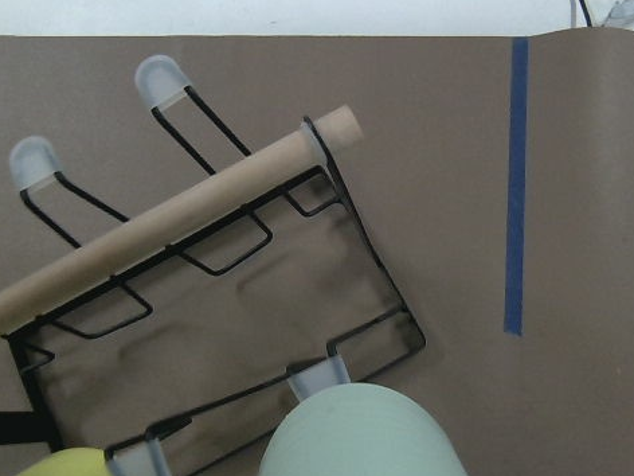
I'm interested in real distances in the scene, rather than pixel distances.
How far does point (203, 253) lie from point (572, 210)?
235 millimetres

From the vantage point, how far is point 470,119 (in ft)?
1.329

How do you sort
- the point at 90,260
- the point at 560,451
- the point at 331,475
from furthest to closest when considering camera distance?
the point at 560,451 → the point at 90,260 → the point at 331,475

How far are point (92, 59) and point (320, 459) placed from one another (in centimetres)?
40.2

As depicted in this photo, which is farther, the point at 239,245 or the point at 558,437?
the point at 239,245

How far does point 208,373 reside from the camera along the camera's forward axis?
1.279 ft

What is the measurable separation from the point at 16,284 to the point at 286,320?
0.604 ft

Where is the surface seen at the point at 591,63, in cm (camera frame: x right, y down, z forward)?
(17.6, -11.1, 39.8)

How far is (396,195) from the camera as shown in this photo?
0.400 metres

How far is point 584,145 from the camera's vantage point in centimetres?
38.7

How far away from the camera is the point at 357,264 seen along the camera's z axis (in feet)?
1.287

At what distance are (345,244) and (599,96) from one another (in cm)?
18.6

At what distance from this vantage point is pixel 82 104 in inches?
18.09

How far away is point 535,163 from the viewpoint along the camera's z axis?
0.390 metres

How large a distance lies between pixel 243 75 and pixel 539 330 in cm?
26.0

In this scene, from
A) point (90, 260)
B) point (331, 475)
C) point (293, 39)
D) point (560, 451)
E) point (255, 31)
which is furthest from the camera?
point (255, 31)

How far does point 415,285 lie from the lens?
383 millimetres

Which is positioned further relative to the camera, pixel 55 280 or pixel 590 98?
pixel 590 98

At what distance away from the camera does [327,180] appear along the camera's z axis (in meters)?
0.412

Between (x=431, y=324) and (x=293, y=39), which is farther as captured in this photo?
(x=293, y=39)

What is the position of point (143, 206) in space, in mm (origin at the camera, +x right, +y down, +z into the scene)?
(-119, -21, 430)

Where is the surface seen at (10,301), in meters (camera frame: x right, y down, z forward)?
(-0.113, 0.024, 0.233)

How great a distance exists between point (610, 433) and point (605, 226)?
0.394 ft
